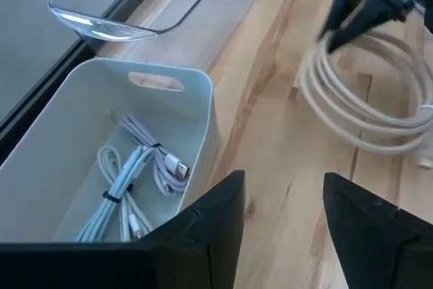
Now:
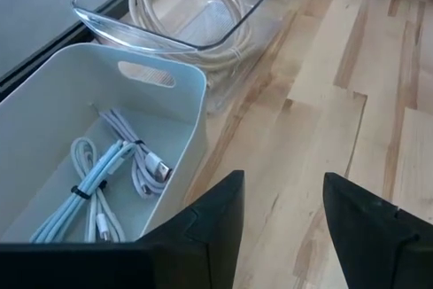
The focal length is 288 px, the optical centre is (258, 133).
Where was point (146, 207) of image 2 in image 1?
[171, 205]
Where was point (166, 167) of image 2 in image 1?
[185, 167]
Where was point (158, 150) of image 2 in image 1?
[176, 150]
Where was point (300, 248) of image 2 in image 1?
[315, 230]
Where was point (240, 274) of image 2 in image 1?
[261, 258]
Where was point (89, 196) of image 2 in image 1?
[119, 199]
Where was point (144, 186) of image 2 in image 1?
[167, 186]
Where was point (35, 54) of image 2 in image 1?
[52, 69]
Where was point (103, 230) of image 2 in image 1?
[135, 228]
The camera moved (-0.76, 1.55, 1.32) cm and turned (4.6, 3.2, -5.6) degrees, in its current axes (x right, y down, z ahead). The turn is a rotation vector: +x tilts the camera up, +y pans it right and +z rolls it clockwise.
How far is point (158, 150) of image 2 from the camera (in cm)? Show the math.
Match in image 1: (176, 150)
Lens distortion: small
Without the rotation = (176, 150) rotated by (-4.6, -3.2, 5.6) degrees = (155, 165)
Shift in y = 165 - 150 = 15 px
Pixels from centre = 165 - 133 = 32 px
Depth = (focal length * move down - pixels from centre * move ahead) / shift = (288 * 1.55 - 32 * 1.32) / 15 = (446.4 - 42.24) / 15 = 404.16 / 15 = 26.9 cm
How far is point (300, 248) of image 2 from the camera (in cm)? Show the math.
Match in image 1: (315, 230)
Lens distortion: small
Without the rotation = (315, 230) rotated by (-4.6, -3.2, 5.6) degrees = (289, 260)
Shift in y = 260 - 248 = 12 px
Pixels from centre = 260 - 133 = 127 px
Depth = (focal length * move down - pixels from centre * move ahead) / shift = (288 * 1.55 - 127 * 1.32) / 12 = (446.4 - 167.64) / 12 = 278.76 / 12 = 23.2 cm
